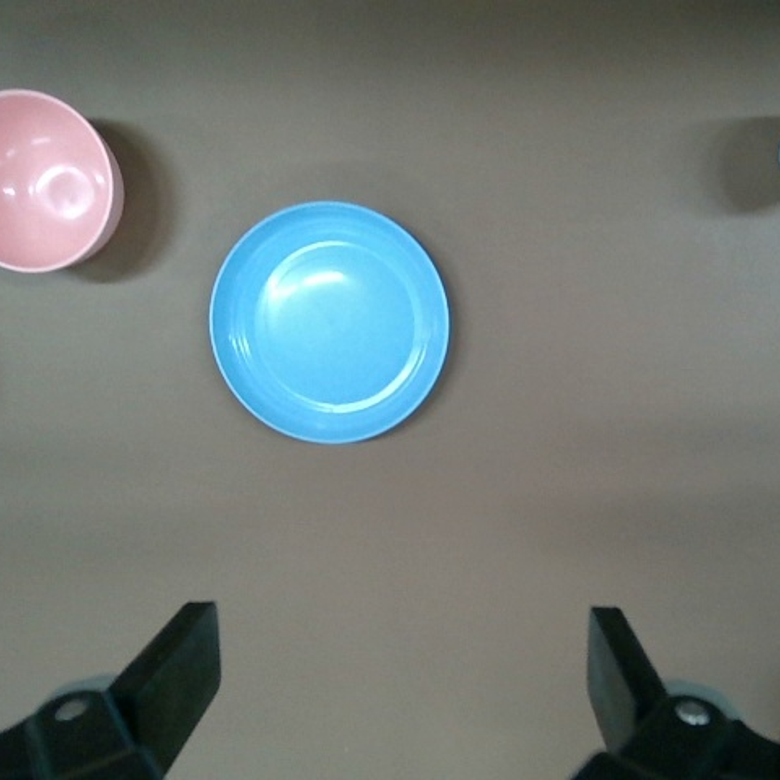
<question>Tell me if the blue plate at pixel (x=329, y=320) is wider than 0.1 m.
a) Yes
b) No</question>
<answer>a</answer>
